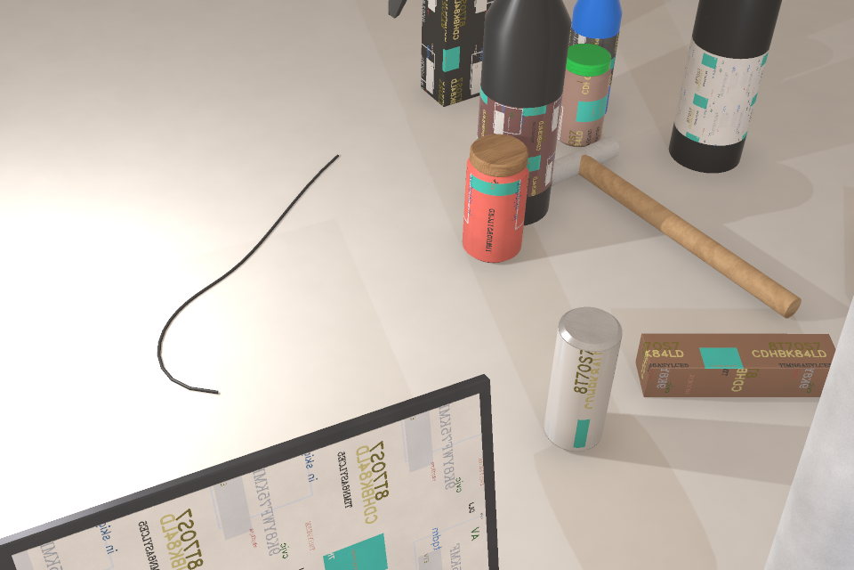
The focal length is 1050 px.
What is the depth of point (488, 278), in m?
1.121
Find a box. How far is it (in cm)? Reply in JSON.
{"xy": [734, 364], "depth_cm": 97.4}
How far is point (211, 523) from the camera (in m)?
0.671
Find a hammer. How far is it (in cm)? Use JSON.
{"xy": [672, 223], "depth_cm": 116.2}
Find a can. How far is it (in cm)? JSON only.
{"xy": [582, 378], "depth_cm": 87.7}
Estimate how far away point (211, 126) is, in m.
1.330
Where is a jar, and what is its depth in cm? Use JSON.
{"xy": [584, 94], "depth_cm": 125.7}
